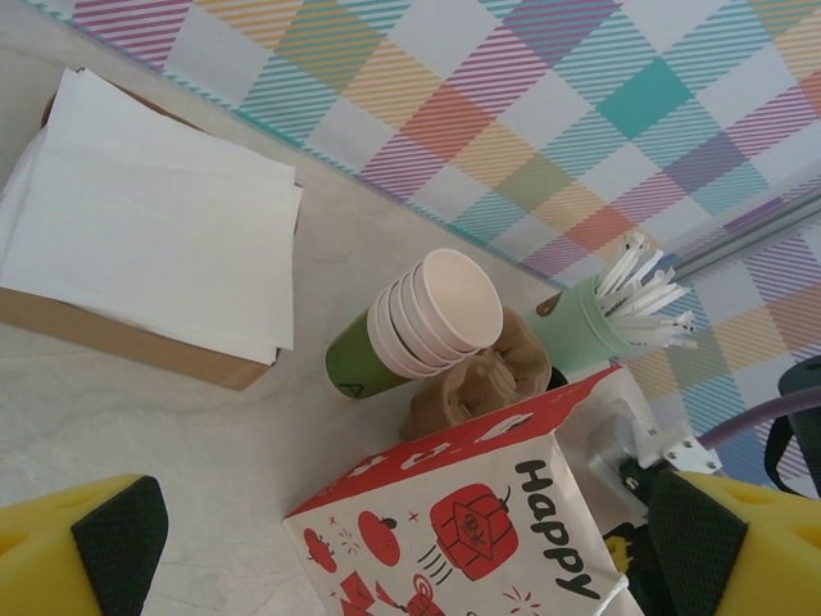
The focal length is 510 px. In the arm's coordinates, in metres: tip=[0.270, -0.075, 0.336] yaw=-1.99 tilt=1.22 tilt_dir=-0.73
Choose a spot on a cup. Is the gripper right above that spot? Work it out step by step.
Cup: pixel (457, 295)
Going straight down, the gripper lands: below the image
Error right in the image ~ 0.188 m
Error up in the image ~ 0.242 m
Image right, in the arm's axes = (cos(yaw), sin(yaw)) = (cos(-1.99), sin(-1.99)) = (-0.407, -0.913)
Image up, in the arm's axes = (-sin(yaw), cos(yaw)) = (0.913, -0.407)
Move = error right * image right + error up * image up = 0.188 * (-0.407, -0.913) + 0.242 * (0.913, -0.407) = (0.144, -0.270) m
New position = tip + move = (0.270, -0.075) + (0.144, -0.270) = (0.414, -0.345) m
Length of the move = sqrt(0.144**2 + (-0.270)**2) = 0.306 m
Lined up (within 0.02 m)? 0.306 >= 0.02, so no
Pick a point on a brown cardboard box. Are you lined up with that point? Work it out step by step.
Brown cardboard box: pixel (41, 315)
Going straight down, the gripper lands: below the image
Error right in the image ~ -0.076 m
Error up in the image ~ 0.169 m
Image right, in the arm's axes = (cos(yaw), sin(yaw)) = (cos(-1.99), sin(-1.99)) = (-0.407, -0.913)
Image up, in the arm's axes = (-sin(yaw), cos(yaw)) = (0.913, -0.407)
Move = error right * image right + error up * image up = -0.076 * (-0.407, -0.913) + 0.169 * (0.913, -0.407) = (0.185, 0.001) m
New position = tip + move = (0.270, -0.075) + (0.185, 0.001) = (0.455, -0.074) m
Length of the move = sqrt(0.185**2 + 0.001**2) = 0.185 m
Lined up (within 0.02 m)? 0.185 >= 0.02, so no
